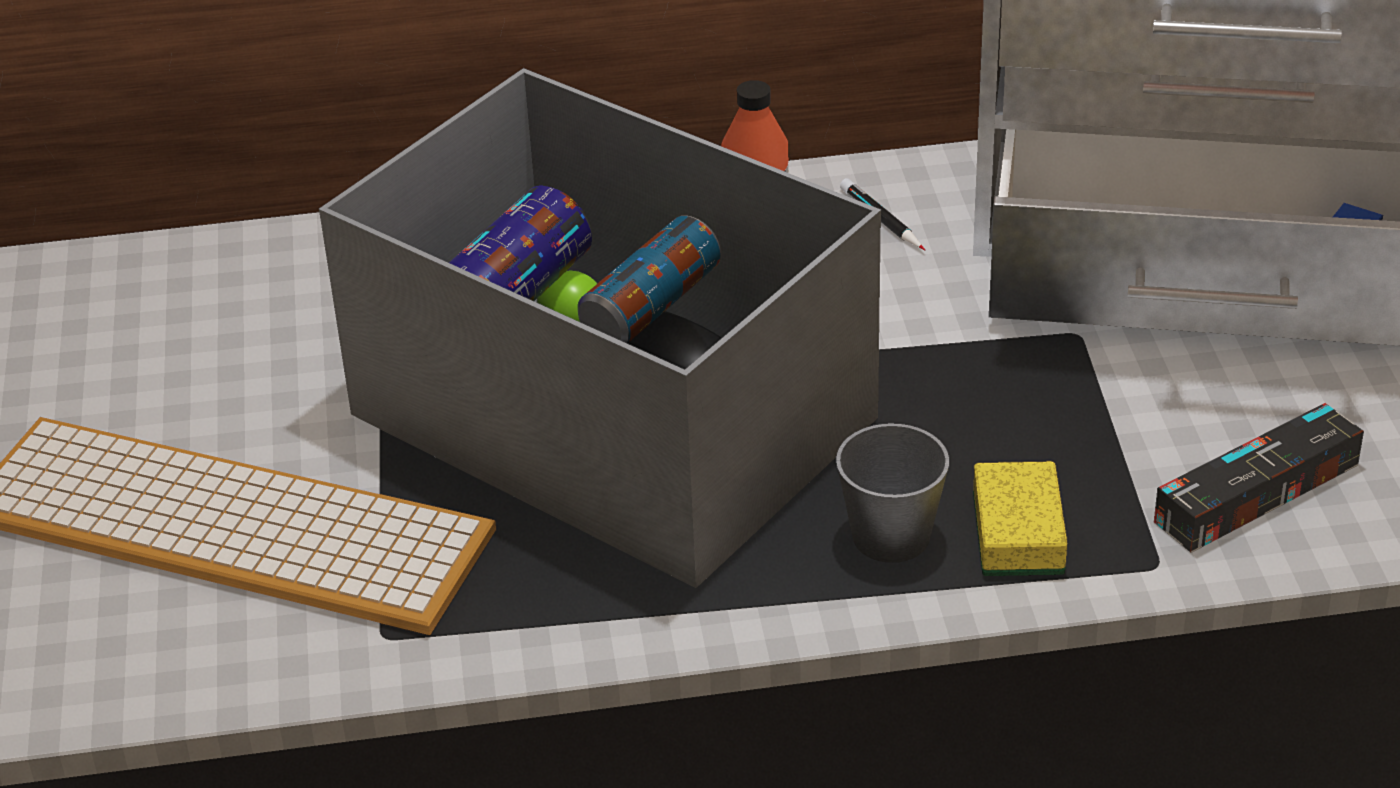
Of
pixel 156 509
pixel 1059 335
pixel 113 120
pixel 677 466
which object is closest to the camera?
pixel 677 466

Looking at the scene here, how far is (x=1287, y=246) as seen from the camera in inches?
86.21

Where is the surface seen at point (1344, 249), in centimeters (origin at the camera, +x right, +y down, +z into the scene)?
(55.1, -12.4, 218.3)

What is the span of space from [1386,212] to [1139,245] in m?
0.295

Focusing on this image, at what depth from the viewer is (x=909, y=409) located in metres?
2.216

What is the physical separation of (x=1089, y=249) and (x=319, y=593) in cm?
72.7

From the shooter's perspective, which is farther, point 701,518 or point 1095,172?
point 1095,172

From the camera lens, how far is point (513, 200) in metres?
2.306

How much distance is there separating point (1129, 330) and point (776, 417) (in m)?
0.409

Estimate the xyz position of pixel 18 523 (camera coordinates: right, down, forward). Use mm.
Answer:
(-566, 107, 2119)

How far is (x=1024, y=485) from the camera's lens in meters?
2.083

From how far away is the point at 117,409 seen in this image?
225.4cm

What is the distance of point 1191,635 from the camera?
9.480ft

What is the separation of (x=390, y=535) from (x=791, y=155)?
79.5 centimetres

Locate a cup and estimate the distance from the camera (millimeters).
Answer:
(892,489), 2101 millimeters

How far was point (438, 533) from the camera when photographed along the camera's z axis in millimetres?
2087

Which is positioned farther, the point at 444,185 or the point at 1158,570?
the point at 444,185

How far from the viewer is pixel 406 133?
8.572 ft

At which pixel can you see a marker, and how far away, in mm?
(886, 215), 2421 mm
